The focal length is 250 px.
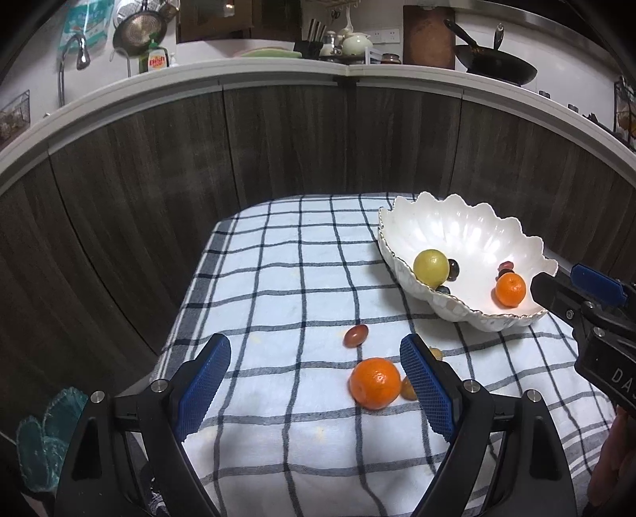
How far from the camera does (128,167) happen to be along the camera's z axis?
0.342 metres

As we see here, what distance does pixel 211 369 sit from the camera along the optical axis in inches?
3.44

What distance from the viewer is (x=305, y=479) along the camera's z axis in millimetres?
137

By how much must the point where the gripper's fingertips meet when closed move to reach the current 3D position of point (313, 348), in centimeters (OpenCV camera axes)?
(-0.1, 4.4, 10.7)

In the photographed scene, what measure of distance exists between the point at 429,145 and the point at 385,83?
0.763 feet

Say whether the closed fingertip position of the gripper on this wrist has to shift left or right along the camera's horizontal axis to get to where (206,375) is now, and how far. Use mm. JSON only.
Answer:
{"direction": "left", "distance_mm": 41}

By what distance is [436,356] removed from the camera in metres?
0.201

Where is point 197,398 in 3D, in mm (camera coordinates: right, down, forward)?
(-42, 46, 72)

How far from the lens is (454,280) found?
0.971ft

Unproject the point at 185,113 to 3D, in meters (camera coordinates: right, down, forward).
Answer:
(-0.266, -0.324, 0.374)

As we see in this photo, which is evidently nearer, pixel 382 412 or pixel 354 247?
pixel 382 412

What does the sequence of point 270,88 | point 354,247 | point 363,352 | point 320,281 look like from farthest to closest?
point 270,88 > point 354,247 > point 320,281 > point 363,352

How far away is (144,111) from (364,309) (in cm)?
52.2

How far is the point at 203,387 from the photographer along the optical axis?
77 mm

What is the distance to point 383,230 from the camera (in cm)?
30.6

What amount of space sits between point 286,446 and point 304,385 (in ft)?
0.200

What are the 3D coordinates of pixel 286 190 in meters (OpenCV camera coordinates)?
(-0.083, -0.235, 0.686)

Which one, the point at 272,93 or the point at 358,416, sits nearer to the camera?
the point at 358,416

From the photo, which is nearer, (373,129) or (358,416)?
(358,416)

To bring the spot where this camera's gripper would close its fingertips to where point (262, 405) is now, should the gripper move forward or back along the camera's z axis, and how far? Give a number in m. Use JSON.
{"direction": "forward", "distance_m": 0.059}

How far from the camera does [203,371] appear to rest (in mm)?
80

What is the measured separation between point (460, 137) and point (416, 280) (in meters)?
0.539

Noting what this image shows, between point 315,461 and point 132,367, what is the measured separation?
0.649 m

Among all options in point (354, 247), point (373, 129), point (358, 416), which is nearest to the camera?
point (358, 416)

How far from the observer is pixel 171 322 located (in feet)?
1.893

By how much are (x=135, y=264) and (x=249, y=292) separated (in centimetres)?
35.0

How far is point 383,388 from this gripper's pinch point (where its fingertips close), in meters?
0.086
